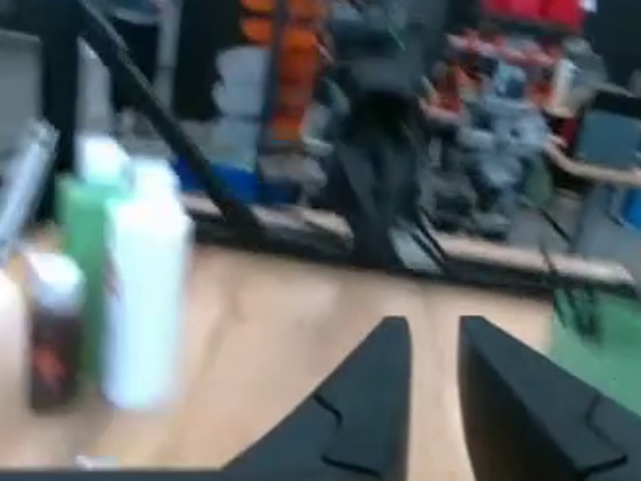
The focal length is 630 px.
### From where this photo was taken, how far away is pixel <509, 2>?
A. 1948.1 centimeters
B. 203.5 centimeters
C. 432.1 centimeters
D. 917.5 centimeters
B. 203.5 centimeters

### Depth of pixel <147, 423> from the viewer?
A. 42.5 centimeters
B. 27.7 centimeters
A. 42.5 centimeters

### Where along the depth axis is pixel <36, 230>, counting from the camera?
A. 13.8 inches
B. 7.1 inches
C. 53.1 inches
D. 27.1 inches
D. 27.1 inches

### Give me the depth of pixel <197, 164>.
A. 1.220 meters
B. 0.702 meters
B. 0.702 meters

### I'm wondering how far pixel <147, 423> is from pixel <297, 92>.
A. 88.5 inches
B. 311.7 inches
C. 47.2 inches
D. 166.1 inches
A. 88.5 inches

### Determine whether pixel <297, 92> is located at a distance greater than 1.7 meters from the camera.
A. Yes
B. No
A. Yes

